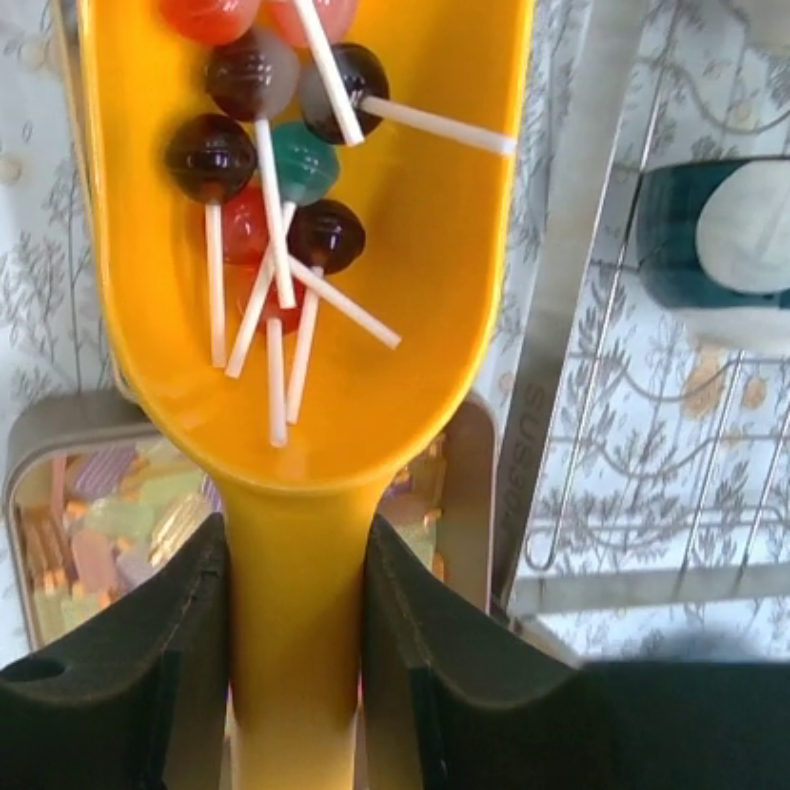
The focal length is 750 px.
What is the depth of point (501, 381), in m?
0.355
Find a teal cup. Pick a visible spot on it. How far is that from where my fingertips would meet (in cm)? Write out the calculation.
Where the fingertips would meet: at (298, 531), depth ≈ 14.9 cm
Teal cup: at (781, 246), depth ≈ 23.4 cm
Forward = object depth - fingertip depth = 23.4 - 14.9 = 8.5 cm
Right of the fingertips ≈ 15.2 cm
Down from the fingertips ≈ -7.9 cm
Distance = sqrt(forward^2 + right^2 + down^2) = sqrt(8.5^2 + 15.2^2 + (-7.9)^2) = 19.1 cm
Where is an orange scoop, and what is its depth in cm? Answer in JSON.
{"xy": [429, 256], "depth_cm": 11.2}
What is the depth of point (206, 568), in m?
0.111
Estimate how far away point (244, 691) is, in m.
0.121
